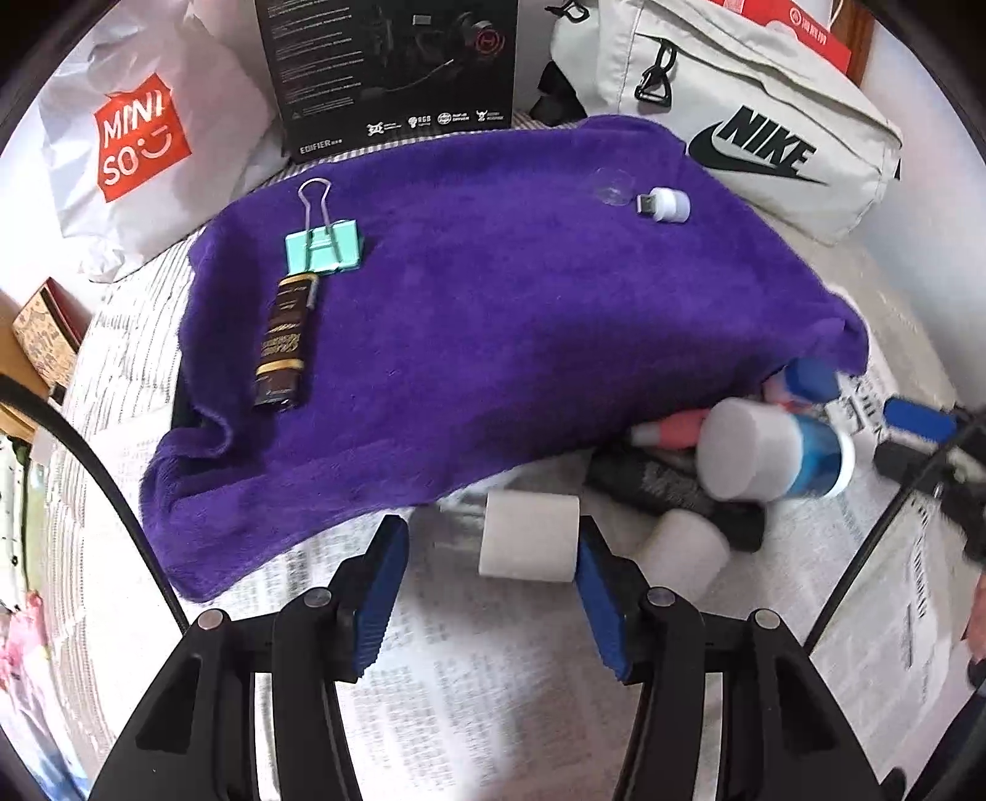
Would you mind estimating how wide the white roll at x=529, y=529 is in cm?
2.7
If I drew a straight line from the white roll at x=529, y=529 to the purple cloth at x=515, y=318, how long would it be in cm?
9.7
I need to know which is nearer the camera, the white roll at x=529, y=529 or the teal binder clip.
white roll
